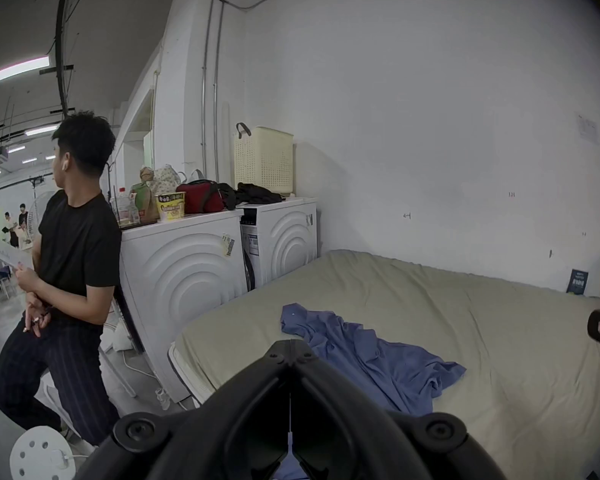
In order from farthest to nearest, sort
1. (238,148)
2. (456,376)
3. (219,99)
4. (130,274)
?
(219,99) > (238,148) > (130,274) > (456,376)

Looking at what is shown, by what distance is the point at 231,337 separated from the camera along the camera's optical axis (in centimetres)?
59.2

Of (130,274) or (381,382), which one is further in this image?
(130,274)

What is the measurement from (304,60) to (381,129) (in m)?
0.898

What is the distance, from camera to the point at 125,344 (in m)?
1.022

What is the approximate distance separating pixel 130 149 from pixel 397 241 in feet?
16.574

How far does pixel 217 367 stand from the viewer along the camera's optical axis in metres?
0.477

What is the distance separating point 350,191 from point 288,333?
108.7 cm

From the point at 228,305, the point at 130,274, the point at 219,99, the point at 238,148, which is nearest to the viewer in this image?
the point at 130,274

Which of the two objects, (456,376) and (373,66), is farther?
(373,66)

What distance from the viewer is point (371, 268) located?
1.092 meters

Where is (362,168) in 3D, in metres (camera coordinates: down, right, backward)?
(-0.471, 0.413, -1.334)

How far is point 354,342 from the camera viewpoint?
0.518m

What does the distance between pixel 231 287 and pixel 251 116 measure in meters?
1.674

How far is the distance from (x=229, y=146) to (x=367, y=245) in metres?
1.464

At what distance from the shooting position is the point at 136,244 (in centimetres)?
58.6

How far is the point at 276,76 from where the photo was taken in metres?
1.557

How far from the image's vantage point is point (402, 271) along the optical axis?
1033 millimetres

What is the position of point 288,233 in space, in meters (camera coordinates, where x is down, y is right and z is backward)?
(-0.035, -0.065, -1.242)

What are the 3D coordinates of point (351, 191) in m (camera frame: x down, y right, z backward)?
(-0.331, 0.352, -1.420)

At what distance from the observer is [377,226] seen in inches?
53.33

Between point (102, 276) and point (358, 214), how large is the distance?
1406 mm

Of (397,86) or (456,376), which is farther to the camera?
(397,86)
